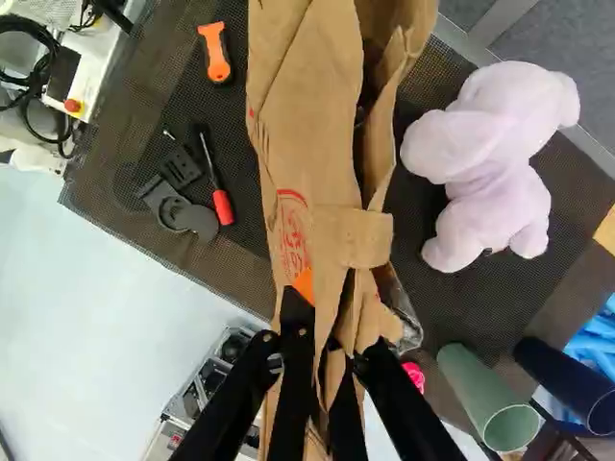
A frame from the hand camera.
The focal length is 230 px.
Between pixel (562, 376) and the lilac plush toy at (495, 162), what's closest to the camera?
The lilac plush toy at (495, 162) is nearer the lens.
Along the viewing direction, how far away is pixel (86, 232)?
Roughly 110.4cm.
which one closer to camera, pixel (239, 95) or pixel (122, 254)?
The nearer one is pixel (239, 95).
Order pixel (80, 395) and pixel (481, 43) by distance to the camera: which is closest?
Going with pixel (481, 43).
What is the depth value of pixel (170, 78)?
Approximately 40.5cm.
